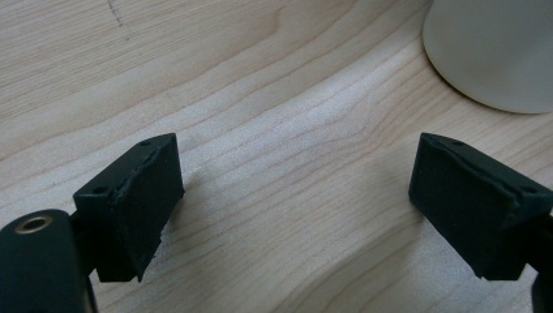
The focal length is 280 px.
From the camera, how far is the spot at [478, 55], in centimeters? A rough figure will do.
Approximately 10 centimeters.
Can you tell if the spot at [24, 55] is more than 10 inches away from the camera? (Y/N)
N
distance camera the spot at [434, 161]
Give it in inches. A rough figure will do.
3 inches from the camera.
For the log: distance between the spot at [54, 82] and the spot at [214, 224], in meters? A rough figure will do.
Around 0.09 meters, point to point.
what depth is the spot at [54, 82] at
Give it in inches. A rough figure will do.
Somewhere near 5 inches.
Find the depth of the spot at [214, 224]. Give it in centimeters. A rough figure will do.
10 centimeters from the camera.
